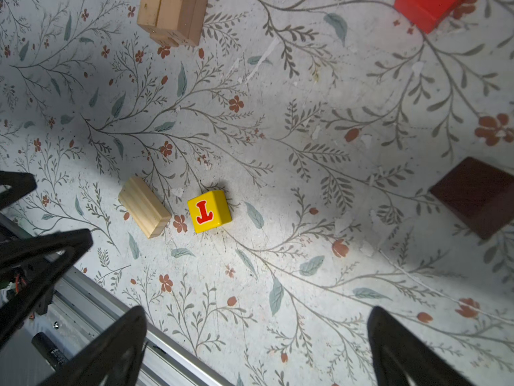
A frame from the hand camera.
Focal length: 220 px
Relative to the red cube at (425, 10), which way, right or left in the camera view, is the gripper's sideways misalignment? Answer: left
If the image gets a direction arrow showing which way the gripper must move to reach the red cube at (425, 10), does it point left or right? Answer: right
